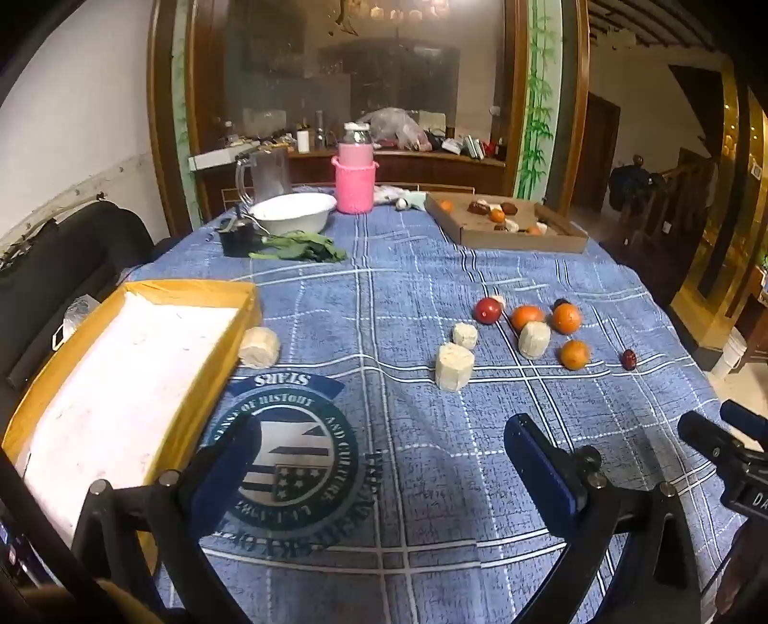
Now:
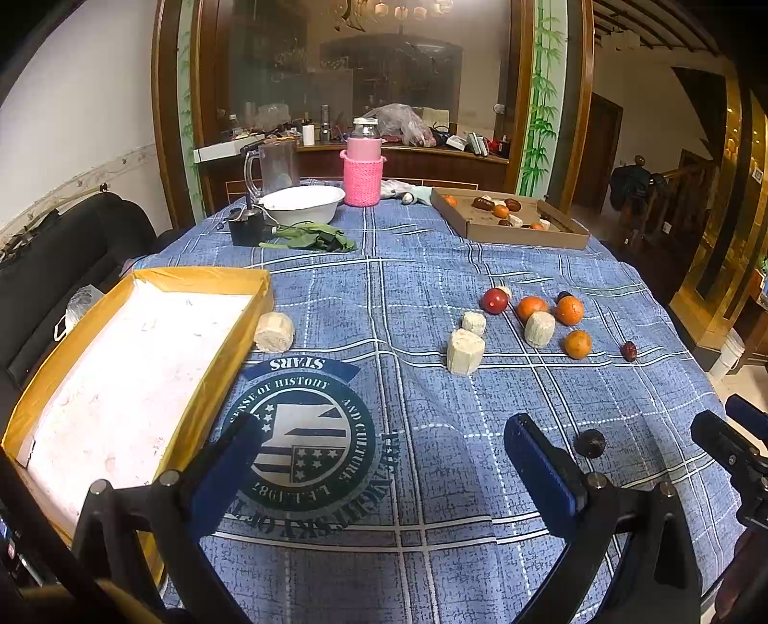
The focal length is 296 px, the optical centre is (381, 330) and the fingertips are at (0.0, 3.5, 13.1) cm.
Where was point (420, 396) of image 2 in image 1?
[405, 415]
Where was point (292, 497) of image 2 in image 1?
[274, 516]
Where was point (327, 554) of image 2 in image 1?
[308, 573]
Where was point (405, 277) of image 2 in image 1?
[395, 287]
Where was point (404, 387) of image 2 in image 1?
[388, 405]
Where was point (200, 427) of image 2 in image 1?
[184, 445]
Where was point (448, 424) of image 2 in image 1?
[434, 444]
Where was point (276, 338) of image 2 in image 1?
[261, 354]
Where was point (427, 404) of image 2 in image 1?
[412, 424]
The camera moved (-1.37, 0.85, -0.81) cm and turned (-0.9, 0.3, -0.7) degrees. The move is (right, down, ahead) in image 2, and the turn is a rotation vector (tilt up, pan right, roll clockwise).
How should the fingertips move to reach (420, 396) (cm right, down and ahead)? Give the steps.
Match in image 1: (405, 415)
Lens distortion: small
Corrected for the turn = (405, 415) rotated by (0.9, -0.3, 0.7) degrees = (402, 410)
Disparity in x = 402 - 420 = -18 px
Pixels from centre = 402 - 381 = 21 px
Depth = (focal length * move right - pixels from centre * move ahead) / disparity = (296 * (-1.37) - 21 * (-0.81)) / (-18) = (-405.52 - (-17.01)) / (-18) = -388.51 / (-18) = 21.6 cm
Right of the camera = (x - centre x) * depth / focal length = (420 - 381) * 21.6 / 296 = 2.8 cm
Down from the camera = (y - centre y) * depth / focal length = (396 - 330) * 21.6 / 296 = 4.8 cm
Offset = (right, down, depth) - fingertips = (2.8, 4.8, 21.6) - (0.0, 3.5, 13.1) = (2.8, 1.3, 8.5) cm
Would the fingertips close on that exact spot? no
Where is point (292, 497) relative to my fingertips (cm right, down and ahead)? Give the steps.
Match in image 1: (274, 516)
Lens distortion: too large to triangulate
Estimated depth ~ 16.5 cm
Right of the camera ~ -5.8 cm
Down from the camera ~ 10.9 cm
Offset = (right, down, depth) - fingertips = (-5.8, 10.9, 16.5) - (0.0, 3.5, 13.1) = (-5.8, 7.4, 3.4) cm
Would the fingertips close on that exact spot? no
